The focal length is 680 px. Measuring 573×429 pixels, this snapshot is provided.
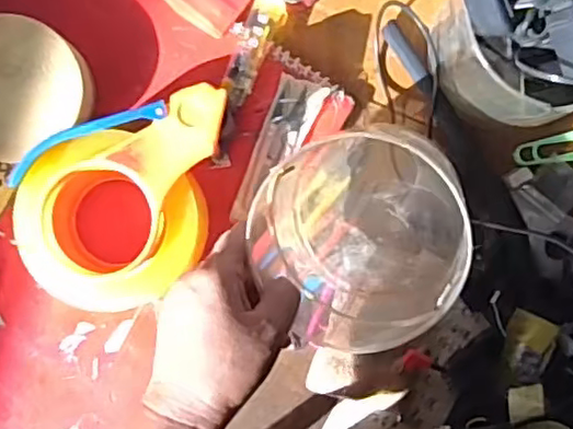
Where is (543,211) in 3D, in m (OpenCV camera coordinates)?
(0.194, -0.002, 0.498)

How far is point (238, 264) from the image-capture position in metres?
0.38

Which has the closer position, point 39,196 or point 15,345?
point 39,196

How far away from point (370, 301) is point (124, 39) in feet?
0.87

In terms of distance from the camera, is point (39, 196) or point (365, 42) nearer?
point (39, 196)

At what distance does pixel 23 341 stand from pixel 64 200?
112mm

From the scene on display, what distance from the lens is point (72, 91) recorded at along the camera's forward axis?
492 mm

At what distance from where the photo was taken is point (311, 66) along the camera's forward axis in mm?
527

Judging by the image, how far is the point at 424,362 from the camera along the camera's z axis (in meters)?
0.49

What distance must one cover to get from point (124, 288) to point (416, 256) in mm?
214

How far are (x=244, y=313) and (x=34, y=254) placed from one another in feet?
0.58

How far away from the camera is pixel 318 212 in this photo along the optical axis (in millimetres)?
506

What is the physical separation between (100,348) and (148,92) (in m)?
0.19

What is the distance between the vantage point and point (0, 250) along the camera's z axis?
20.40 inches

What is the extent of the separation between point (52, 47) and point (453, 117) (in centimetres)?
29.0

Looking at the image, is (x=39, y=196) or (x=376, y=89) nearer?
(x=39, y=196)

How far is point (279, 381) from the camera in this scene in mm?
519

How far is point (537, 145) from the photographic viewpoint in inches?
20.55

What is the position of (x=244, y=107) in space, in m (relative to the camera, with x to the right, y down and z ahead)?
(-0.029, -0.077, 0.513)

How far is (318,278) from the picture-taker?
507 mm

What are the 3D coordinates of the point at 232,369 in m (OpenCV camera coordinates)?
(-0.027, 0.080, 0.348)
